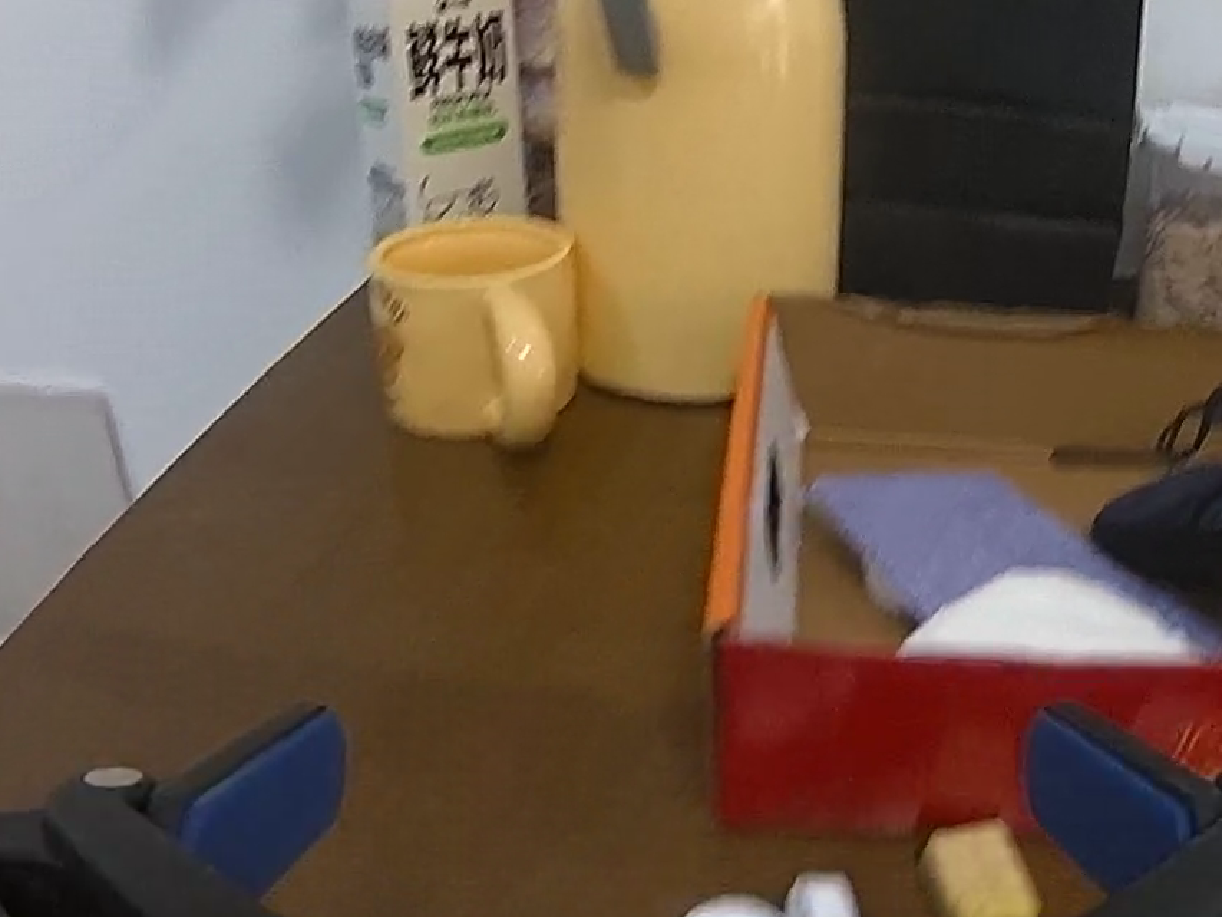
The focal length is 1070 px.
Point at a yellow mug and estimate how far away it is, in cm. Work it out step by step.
Position in the image: (475, 302)
Edges: (376, 337), (577, 328)
Apparent span = sqrt((577 - 376)**2 + (337 - 328)**2) = 201 px
Physical span ~ 9.2 cm
Distance from the camera = focal length * physical span / apparent span = 1070 * 9.2 / 201 = 49.0 cm
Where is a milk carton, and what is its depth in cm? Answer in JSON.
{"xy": [435, 68], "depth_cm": 53.5}
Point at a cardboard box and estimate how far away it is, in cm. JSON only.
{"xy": [834, 735], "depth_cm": 25.5}
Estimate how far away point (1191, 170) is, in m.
0.542
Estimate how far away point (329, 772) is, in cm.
12.7
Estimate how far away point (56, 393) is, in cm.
89.8
